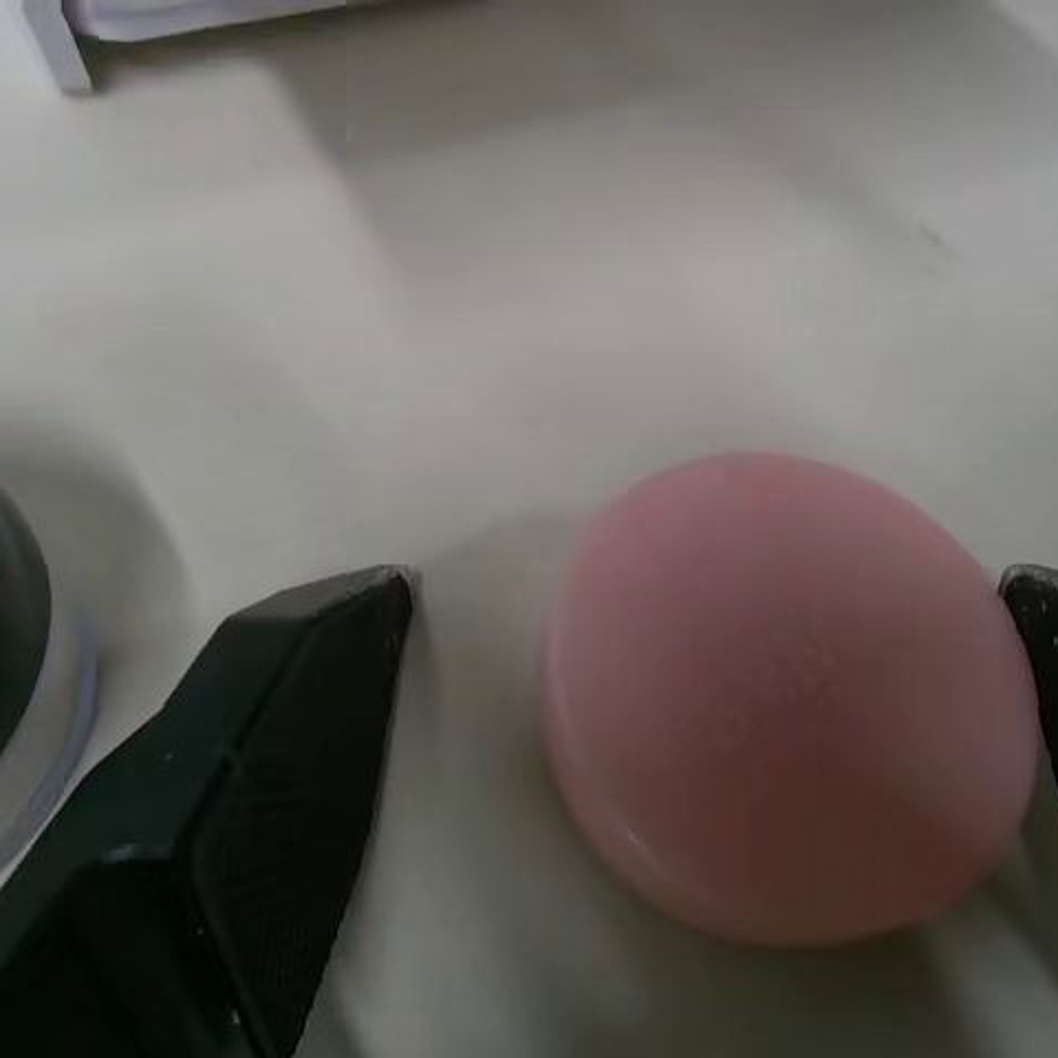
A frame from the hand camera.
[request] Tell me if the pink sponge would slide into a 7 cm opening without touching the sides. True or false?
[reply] True.
